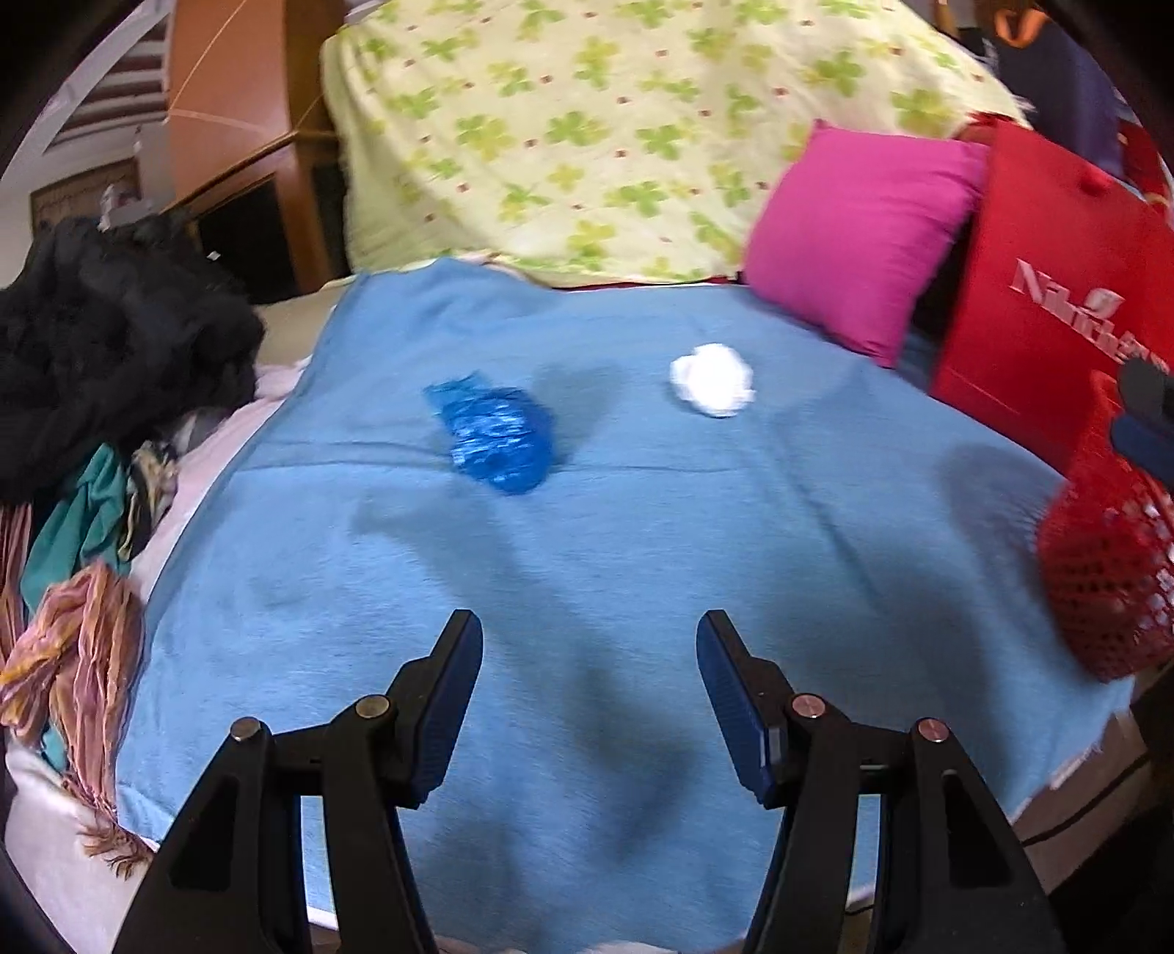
will need to grip the blue plastic bag, how wide is it
(A) 47.1 centimeters
(B) 24.1 centimeters
(C) 6.3 centimeters
(D) 12.3 centimeters
Answer: (C) 6.3 centimeters
If I'm looking through this camera, how far away is the blue cloth at (858, 525)?
(A) 54.7 centimeters
(B) 25.0 centimeters
Answer: (B) 25.0 centimeters
what depth is the blue plastic bag at
(A) 27.9 centimeters
(B) 41.8 centimeters
(C) 94.3 centimeters
(D) 62.8 centimeters
Answer: (A) 27.9 centimeters
